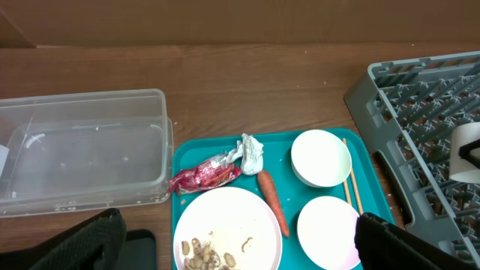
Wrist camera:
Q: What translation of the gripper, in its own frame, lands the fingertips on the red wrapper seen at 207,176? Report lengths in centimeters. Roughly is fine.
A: The gripper should go 6 centimeters to the left, 20 centimeters down and 31 centimeters forward.
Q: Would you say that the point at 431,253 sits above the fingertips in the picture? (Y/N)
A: N.
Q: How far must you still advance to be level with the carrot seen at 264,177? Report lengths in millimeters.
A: Around 316 millimeters to go.
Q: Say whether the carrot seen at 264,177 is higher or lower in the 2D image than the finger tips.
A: In the 2D image, the carrot seen at 264,177 appears higher than the finger tips.
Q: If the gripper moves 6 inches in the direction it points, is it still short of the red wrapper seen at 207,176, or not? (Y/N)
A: Y
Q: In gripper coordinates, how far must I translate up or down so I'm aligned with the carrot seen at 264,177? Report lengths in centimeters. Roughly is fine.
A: The TCP, moving up or down in the gripper frame to center on the carrot seen at 264,177, needs to go 21 centimeters down.
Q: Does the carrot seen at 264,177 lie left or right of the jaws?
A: The carrot seen at 264,177? right.
